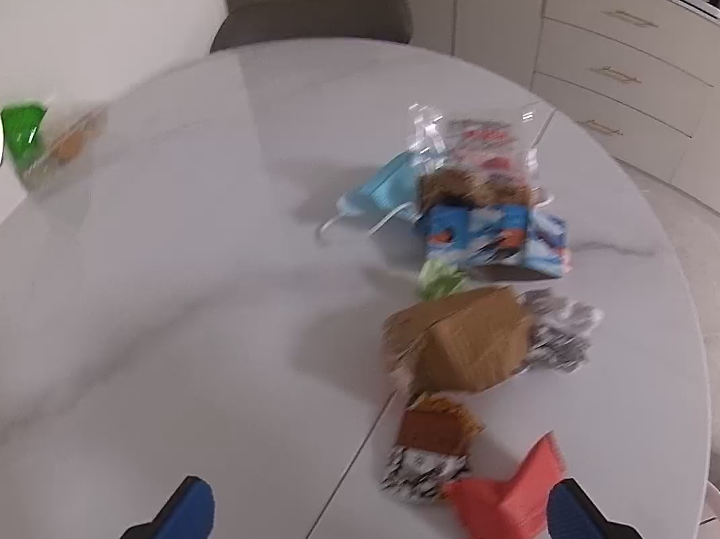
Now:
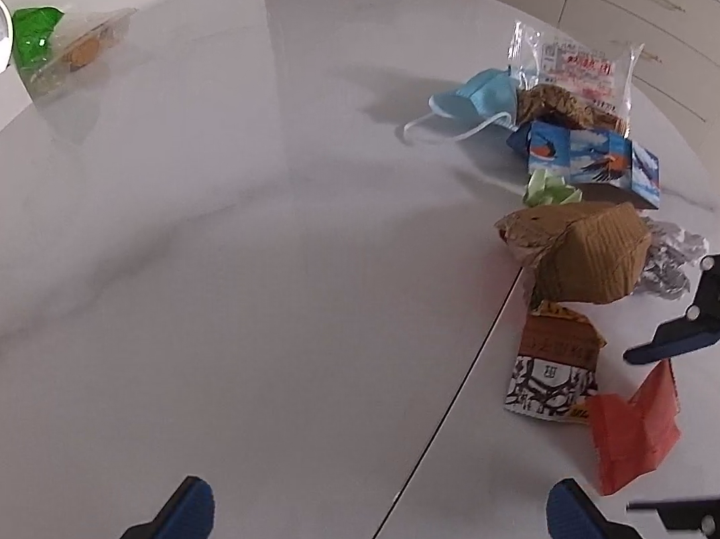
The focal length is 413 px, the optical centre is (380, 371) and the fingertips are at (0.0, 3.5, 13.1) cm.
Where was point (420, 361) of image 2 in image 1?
[312, 453]
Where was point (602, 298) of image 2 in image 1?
[473, 388]
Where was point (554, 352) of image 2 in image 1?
[425, 442]
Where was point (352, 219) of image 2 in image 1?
[270, 328]
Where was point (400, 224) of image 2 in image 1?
[308, 329]
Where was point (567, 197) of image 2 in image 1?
[454, 287]
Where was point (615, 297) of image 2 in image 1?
[488, 385]
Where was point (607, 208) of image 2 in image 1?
[480, 298]
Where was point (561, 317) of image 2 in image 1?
[433, 410]
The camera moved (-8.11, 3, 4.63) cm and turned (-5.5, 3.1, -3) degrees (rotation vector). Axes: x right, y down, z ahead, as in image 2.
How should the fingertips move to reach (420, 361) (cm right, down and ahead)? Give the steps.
Same point in image 1: (312, 453)
Lens distortion: small
Corrected for the turn = (312, 453) rotated by (5.5, -3.1, 3) degrees = (287, 409)
Parallax in x = 287 - 420 = -133 px
Pixels from centre = 287 - 380 = -93 px
Depth = (focal length * move right - pixels from centre * move ahead) / parallax = (413 * (-8.11) - (-93) * 4.63) / (-133) = (-3349.43 - (-430.59)) / (-133) = -2918.84 / (-133) = 21.9 cm
Right of the camera = (x - centre x) * depth / focal length = (420 - 380) * 21.9 / 413 = 2.1 cm
Down from the camera = (y - centre y) * depth / focal length = (361 - 371) * 21.9 / 413 = -0.5 cm
From the fingertips = (right, down, depth) - fingertips = (2.1, -0.5, 21.9) - (0.0, 3.5, 13.1) = (2.1, -4.0, 8.8) cm
Would closing now pinch that exact spot? no
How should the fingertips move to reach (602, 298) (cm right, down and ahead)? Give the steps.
Same point in image 1: (473, 388)
Lens distortion: too large to triangulate
Estimated depth: about 20.9 cm
Right of the camera: about 12.7 cm
Down from the camera: about -4.1 cm
From the fingertips = (right, down, depth) - fingertips = (12.7, -4.1, 20.9) - (0.0, 3.5, 13.1) = (12.7, -7.6, 7.8) cm
Would closing now pinch that exact spot? no
